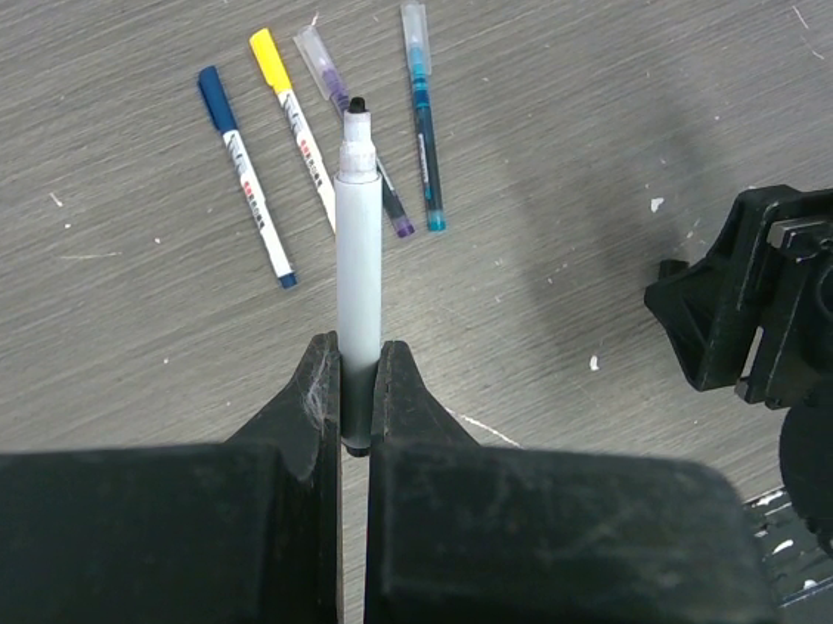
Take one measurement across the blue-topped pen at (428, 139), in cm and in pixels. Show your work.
True size ≈ 14.0 cm
Edges: (411, 0), (440, 228)
Size in pixels = √((440 − 411)² + (228 − 0)²) = 230 px
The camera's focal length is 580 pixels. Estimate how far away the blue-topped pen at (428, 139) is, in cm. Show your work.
Depth = focal length × true size ÷ size in pixels = 580 × 14.0 ÷ 230 = 35.3 cm
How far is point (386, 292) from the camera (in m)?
0.351
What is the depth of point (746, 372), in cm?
26.8
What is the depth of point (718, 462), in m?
0.351
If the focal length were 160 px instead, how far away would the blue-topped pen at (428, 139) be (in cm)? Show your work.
Depth = focal length × true size ÷ size in pixels = 160 × 14.0 ÷ 230 = 9.7 cm
